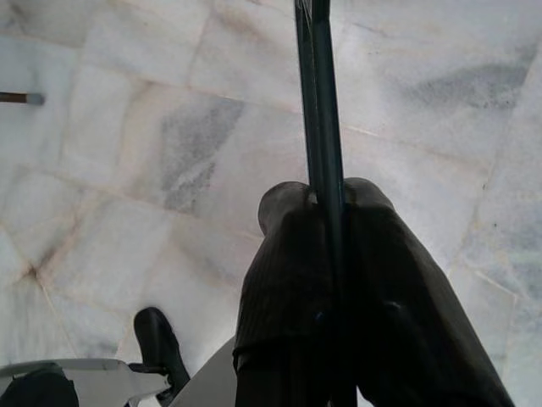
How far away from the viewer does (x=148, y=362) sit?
0.612 metres

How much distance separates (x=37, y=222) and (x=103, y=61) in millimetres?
388

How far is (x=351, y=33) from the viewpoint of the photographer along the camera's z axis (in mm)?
648

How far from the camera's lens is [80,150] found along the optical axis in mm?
743

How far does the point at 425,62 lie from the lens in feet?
2.035

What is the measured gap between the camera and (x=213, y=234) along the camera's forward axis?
657 millimetres

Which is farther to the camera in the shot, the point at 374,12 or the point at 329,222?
the point at 374,12

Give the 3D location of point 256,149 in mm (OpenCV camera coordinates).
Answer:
(-31, -92, 659)

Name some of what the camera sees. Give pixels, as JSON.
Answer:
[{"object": "black hanger", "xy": [319, 94]}]

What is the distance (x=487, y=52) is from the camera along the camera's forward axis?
60.4 centimetres

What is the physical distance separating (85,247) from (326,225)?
76.7 cm

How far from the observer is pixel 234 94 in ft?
2.228

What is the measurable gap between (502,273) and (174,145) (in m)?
0.644

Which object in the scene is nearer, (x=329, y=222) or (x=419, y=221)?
(x=329, y=222)

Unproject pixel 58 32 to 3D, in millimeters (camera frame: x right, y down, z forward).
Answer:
(-516, -396, 817)

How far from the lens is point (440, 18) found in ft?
2.044

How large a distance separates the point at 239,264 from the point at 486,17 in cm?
63.5

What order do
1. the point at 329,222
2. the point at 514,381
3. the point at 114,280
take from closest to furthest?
the point at 329,222 < the point at 514,381 < the point at 114,280
